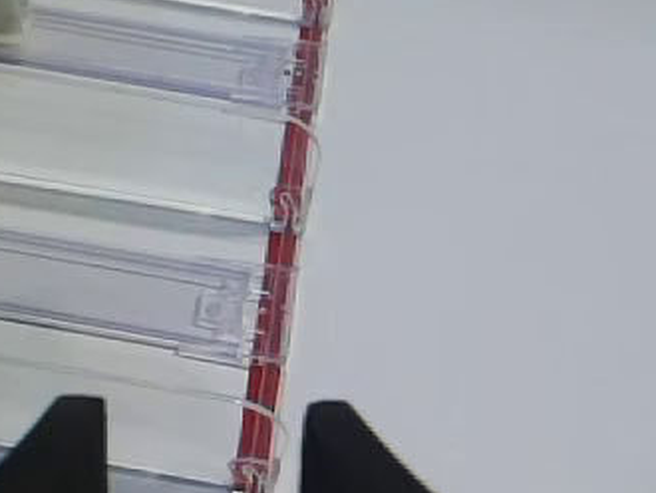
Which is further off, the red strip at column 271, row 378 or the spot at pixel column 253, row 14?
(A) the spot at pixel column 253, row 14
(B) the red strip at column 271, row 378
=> (A) the spot at pixel column 253, row 14
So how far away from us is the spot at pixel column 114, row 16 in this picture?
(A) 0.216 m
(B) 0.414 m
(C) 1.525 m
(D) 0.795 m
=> (B) 0.414 m
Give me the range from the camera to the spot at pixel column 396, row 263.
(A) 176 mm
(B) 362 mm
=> (B) 362 mm
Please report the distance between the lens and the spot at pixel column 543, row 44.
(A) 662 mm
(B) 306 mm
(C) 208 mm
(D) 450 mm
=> (D) 450 mm
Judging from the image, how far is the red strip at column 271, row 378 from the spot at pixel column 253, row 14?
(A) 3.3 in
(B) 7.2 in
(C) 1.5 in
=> (B) 7.2 in
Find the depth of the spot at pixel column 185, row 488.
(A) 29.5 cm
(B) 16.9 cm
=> (A) 29.5 cm
